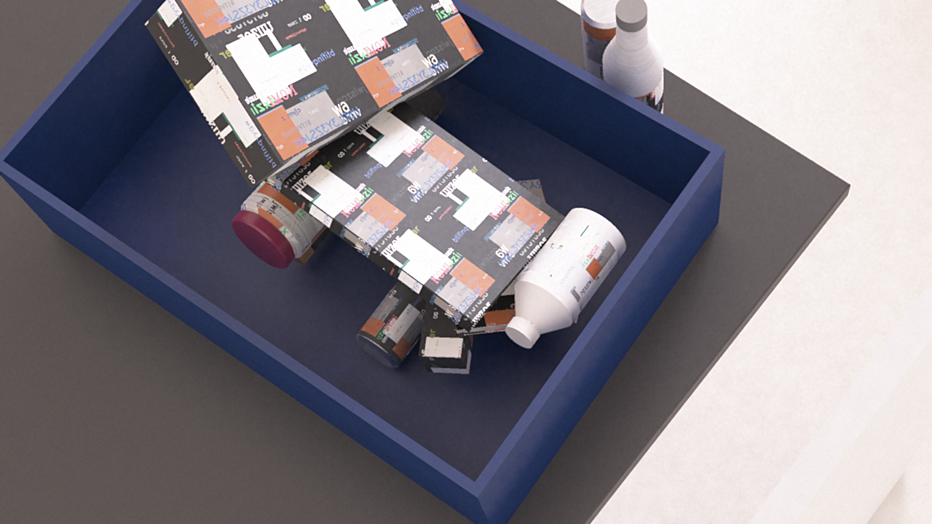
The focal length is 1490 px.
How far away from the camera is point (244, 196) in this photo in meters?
1.62

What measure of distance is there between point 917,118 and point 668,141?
3.591 feet

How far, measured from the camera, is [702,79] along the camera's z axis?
2.46 meters

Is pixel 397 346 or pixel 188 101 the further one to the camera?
pixel 188 101

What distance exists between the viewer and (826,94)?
7.936ft

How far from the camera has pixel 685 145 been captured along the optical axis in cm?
141.5

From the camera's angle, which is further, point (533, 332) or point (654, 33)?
point (654, 33)

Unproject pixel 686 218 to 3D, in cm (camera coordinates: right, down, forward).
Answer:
(20.9, -4.1, 140.9)

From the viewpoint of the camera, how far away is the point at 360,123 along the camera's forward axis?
1395mm

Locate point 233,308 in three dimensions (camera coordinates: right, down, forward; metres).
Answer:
(-0.245, 0.049, 1.571)

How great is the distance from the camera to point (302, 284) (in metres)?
1.57

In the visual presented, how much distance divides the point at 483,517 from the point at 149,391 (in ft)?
1.31

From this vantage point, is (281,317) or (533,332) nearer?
(533,332)

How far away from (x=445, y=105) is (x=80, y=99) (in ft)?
1.27

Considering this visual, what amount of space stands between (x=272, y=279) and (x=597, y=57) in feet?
1.36

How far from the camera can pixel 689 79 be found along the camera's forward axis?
2.46 metres

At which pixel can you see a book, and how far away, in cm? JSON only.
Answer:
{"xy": [423, 209], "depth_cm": 138.3}

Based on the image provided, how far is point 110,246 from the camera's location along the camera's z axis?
1.43 m
